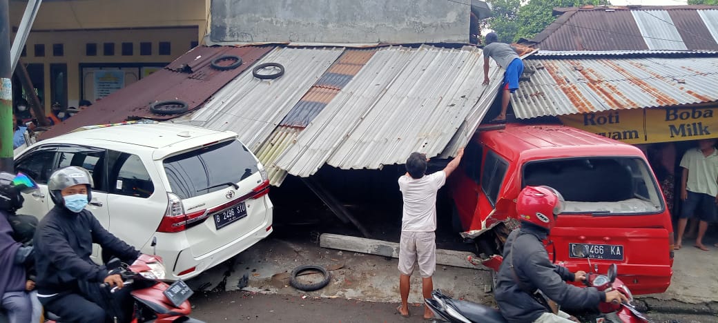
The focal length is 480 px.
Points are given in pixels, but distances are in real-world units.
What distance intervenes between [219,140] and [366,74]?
3785 mm

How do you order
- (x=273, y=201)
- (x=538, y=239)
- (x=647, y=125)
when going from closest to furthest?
(x=538, y=239), (x=647, y=125), (x=273, y=201)

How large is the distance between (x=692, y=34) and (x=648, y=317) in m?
13.2

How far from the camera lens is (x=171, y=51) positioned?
1266 cm

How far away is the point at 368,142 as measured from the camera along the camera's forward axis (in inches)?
256

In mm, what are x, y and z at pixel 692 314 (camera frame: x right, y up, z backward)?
(3479, -1594, -5031)

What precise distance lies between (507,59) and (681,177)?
2952mm

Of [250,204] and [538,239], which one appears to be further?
[250,204]

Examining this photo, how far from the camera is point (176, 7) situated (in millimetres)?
10883

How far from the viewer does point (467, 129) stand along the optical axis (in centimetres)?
608

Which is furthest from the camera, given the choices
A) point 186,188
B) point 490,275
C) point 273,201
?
point 273,201

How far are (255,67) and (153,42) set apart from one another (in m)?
5.13

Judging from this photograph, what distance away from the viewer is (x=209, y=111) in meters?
8.01

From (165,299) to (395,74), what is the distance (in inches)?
234

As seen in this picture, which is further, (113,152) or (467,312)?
(113,152)

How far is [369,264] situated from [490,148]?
2076mm

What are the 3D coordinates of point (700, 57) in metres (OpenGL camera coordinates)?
(6.03, 1.84, -8.53)

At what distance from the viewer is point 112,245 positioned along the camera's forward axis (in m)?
3.59

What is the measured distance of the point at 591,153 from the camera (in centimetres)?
436

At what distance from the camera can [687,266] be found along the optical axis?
6039mm

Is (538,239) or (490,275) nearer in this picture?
(538,239)

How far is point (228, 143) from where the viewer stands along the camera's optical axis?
5.46m

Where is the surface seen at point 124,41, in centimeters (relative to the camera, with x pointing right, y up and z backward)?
(-625, 320, -1288)
